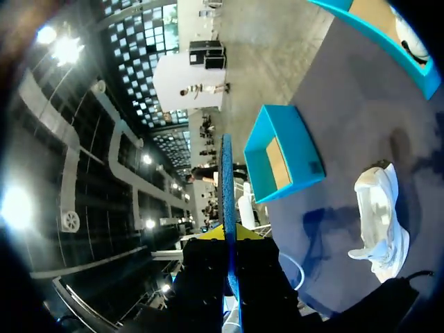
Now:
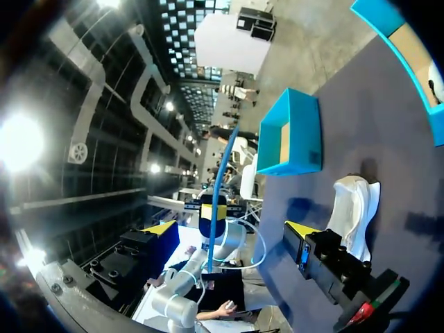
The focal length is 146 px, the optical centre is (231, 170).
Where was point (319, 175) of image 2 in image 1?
[326, 182]
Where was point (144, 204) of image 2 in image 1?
[150, 261]
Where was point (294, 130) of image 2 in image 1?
[285, 144]
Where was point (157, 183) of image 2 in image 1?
[156, 238]
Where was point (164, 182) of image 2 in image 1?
[162, 235]
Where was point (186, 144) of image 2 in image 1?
[173, 193]
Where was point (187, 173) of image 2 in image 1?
[183, 221]
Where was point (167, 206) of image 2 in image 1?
[173, 257]
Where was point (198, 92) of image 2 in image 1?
[170, 138]
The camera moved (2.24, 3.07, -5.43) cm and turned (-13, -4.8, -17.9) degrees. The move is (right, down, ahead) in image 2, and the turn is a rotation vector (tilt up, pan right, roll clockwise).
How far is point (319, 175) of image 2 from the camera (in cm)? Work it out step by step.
Match in image 1: (326, 182)
Lens distortion: too large to triangulate
Estimated depth ≈ 44.8 cm
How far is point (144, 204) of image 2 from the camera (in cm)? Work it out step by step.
Match in image 1: (150, 261)
Lens distortion: too large to triangulate
Estimated depth ≈ 596.0 cm
